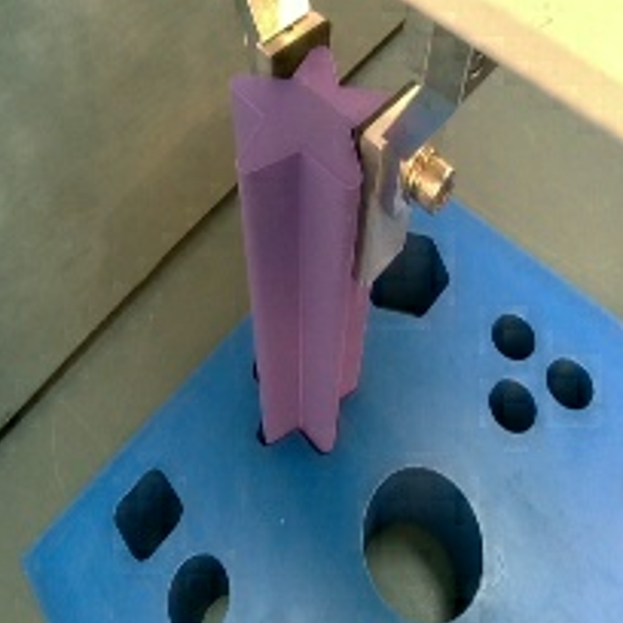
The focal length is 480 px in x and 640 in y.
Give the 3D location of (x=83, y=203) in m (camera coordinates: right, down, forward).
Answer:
(-0.135, -0.048, 0.278)

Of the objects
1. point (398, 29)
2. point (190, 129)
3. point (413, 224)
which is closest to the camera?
point (413, 224)

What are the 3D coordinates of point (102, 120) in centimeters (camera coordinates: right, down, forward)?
(-12.6, -8.6, 28.3)

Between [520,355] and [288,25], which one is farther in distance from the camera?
[520,355]

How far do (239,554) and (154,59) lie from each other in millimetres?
237

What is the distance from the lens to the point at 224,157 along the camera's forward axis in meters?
0.327

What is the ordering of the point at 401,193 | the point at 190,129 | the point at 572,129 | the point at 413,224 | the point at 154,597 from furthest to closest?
the point at 572,129 → the point at 190,129 → the point at 413,224 → the point at 154,597 → the point at 401,193

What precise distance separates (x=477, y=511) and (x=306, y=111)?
4.99 inches

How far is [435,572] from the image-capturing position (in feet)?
0.683

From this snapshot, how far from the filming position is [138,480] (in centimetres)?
19.2

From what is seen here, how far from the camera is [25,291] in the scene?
0.262 metres

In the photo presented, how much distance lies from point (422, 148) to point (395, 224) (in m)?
0.018

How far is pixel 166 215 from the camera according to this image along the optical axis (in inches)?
12.02

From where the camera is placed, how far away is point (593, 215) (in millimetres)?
311

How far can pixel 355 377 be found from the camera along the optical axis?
197 millimetres

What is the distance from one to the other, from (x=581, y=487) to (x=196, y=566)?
0.482ft

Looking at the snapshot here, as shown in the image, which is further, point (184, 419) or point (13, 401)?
point (13, 401)

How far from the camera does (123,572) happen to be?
17.6 centimetres

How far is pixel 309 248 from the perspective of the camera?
0.418 feet

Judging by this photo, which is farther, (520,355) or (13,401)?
(13,401)

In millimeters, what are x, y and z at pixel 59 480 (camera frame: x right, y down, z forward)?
(-132, 67, 247)

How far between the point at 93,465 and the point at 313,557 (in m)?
0.139

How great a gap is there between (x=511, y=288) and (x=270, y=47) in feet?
0.490
